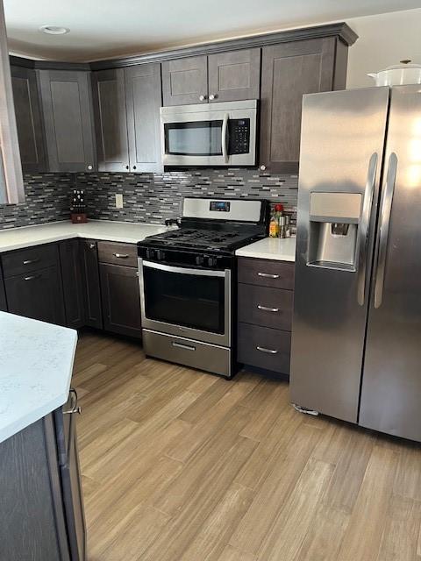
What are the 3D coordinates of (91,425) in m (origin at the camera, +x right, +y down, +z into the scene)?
(-0.68, 0.83, 2.47)

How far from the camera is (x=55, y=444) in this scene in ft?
3.67

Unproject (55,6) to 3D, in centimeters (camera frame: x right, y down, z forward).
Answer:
(-89, -158, 249)

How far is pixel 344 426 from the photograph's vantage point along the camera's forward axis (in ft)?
8.05

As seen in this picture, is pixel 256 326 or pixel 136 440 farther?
pixel 256 326

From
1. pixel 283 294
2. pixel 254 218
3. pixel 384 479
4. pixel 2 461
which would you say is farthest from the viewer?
pixel 254 218

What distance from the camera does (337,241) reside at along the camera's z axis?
7.43ft

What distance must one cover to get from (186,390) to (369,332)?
1236 millimetres

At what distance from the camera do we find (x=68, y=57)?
3.69 m

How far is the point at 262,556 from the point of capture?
166cm

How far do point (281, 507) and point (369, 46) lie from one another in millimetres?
2695

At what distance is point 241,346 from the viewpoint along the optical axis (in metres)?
2.91

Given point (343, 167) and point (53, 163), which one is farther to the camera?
point (53, 163)

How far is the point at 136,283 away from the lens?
10.8 ft

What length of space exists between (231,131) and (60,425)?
2298 millimetres

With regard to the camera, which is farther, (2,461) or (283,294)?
(283,294)

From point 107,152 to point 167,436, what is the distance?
2.31m

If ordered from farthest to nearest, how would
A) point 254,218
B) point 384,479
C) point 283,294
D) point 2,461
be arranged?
point 254,218 → point 283,294 → point 384,479 → point 2,461

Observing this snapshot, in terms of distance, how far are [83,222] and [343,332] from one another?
2.64 meters

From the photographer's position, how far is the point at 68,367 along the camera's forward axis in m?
1.19

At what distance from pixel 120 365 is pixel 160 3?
2335 mm

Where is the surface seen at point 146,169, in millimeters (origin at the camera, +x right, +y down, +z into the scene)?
(-502, -865, 3379)

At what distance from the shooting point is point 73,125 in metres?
3.50
